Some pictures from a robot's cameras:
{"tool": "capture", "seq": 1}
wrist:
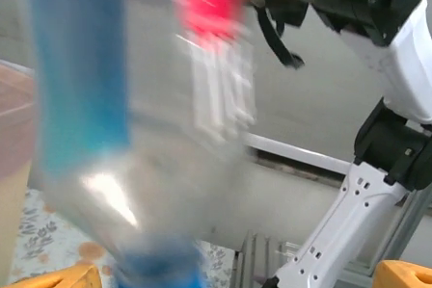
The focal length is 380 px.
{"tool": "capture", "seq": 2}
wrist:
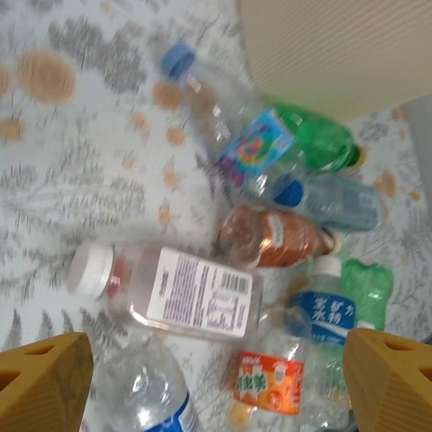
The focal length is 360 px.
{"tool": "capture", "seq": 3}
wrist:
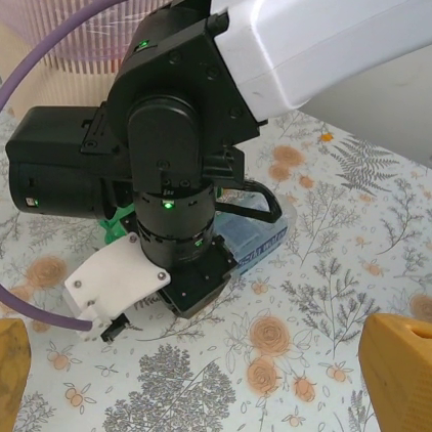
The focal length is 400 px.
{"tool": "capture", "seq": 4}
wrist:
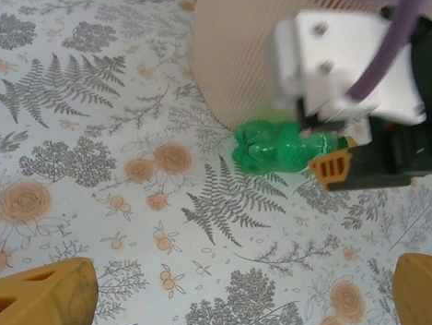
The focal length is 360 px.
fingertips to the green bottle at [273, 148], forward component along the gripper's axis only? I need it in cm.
28.6
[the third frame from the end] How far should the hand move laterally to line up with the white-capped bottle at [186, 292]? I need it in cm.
left by 2.1
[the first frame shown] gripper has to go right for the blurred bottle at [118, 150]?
no
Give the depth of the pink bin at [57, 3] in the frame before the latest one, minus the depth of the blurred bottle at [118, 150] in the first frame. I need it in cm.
18.4
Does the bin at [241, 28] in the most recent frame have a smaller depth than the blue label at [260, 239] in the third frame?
yes
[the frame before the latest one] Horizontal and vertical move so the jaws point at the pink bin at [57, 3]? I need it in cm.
left by 9.6; up by 6.7
